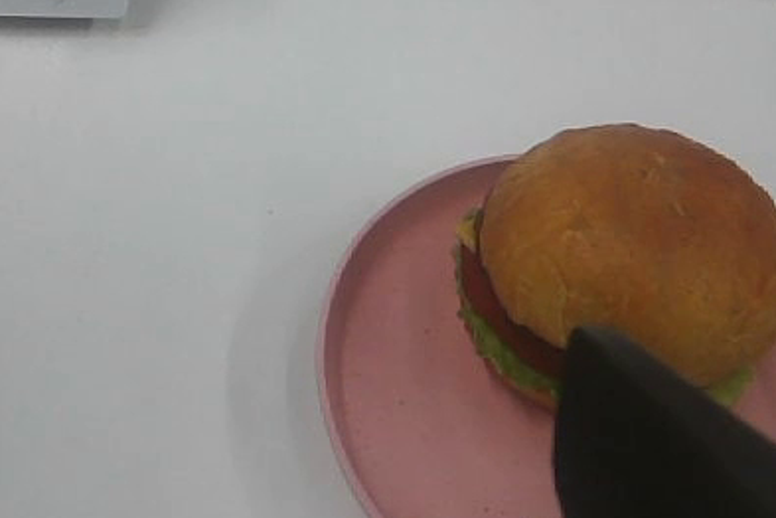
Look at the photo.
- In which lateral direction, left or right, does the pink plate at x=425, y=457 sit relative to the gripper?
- Going by the photo, right.
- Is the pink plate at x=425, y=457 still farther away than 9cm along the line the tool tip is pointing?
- yes
